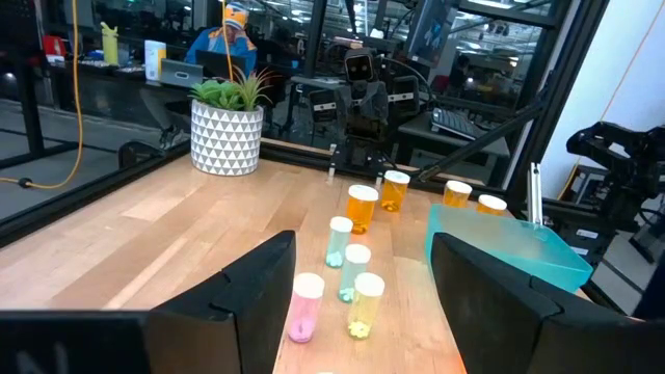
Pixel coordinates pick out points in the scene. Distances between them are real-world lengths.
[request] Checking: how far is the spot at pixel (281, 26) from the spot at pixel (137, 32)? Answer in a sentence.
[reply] The estimated distance from the spot at pixel (137, 32) to the spot at pixel (281, 26) is 1.28 meters.
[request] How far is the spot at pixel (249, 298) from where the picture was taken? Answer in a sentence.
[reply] Along the camera's viewing axis, the spot at pixel (249, 298) is 0.07 meters out.
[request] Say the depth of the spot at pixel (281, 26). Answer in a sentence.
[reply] The spot at pixel (281, 26) has a depth from the camera of 2.62 meters.
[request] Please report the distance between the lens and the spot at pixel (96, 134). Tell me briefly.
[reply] The spot at pixel (96, 134) sits 2.93 meters from the camera.
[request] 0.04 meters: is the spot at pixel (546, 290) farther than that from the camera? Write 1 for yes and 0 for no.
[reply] 1
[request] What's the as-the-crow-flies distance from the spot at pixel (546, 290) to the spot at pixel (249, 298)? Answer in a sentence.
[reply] Measured point to point, the spot at pixel (546, 290) and the spot at pixel (249, 298) are 0.06 meters apart.
